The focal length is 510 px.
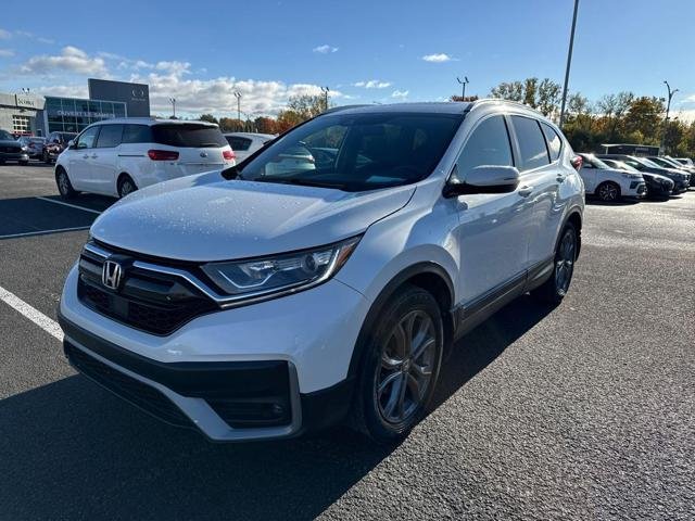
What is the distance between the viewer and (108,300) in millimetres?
2461

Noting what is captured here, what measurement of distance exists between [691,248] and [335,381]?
8.99 m

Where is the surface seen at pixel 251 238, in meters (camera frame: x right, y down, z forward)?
(-0.42, -0.10, 2.22)

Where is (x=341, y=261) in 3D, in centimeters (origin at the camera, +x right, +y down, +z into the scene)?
(-3, 0, 224)

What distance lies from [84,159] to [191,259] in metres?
10.4

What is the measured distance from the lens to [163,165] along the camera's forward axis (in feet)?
30.8

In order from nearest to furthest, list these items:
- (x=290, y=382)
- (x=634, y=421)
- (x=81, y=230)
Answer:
(x=290, y=382)
(x=634, y=421)
(x=81, y=230)

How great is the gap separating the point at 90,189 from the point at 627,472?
37.3 ft

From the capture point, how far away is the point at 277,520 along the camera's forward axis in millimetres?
2178

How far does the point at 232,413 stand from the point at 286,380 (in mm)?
296

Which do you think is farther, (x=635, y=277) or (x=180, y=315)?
(x=635, y=277)

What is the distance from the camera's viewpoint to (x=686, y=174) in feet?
76.4

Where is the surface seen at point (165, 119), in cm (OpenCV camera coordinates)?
(-353, -273, 985)

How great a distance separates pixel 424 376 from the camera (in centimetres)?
291

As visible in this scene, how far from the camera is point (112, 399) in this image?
3104mm

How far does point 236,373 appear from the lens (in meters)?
2.07

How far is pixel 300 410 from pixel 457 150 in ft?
6.12

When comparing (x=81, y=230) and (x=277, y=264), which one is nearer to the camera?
(x=277, y=264)

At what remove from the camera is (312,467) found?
2.54 m

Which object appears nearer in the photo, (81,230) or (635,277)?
(635,277)

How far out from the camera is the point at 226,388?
210 centimetres

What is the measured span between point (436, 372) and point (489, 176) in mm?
1183

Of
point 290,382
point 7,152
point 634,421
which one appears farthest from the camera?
point 7,152
